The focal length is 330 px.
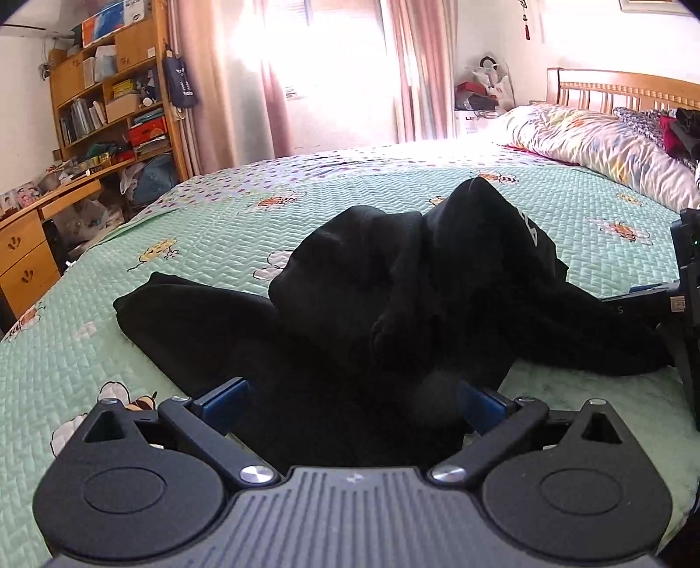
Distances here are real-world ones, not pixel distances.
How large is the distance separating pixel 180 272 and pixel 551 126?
1.48 meters

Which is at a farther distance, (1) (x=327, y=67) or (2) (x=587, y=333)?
(1) (x=327, y=67)

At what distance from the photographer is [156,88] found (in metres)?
1.54

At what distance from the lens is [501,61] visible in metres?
1.89

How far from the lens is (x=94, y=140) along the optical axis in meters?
1.56

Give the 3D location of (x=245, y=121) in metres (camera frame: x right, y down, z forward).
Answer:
(-0.774, -1.285, 1.982)

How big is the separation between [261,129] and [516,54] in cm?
199.9

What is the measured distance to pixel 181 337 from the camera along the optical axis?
293mm

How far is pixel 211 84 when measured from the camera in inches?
69.63

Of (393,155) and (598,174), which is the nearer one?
(598,174)

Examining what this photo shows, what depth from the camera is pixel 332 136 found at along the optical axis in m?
2.28

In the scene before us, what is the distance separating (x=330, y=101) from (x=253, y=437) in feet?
8.32

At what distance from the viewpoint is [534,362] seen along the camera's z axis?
23.6 centimetres

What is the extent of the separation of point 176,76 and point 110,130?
0.61m

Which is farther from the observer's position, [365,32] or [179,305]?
[365,32]

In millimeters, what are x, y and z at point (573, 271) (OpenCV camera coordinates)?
(280, -39, 352)

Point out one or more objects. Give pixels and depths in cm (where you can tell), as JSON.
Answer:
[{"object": "black garment", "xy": [394, 297]}, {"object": "green quilted bed", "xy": [210, 227], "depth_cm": 63.7}]

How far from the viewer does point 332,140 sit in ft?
7.53
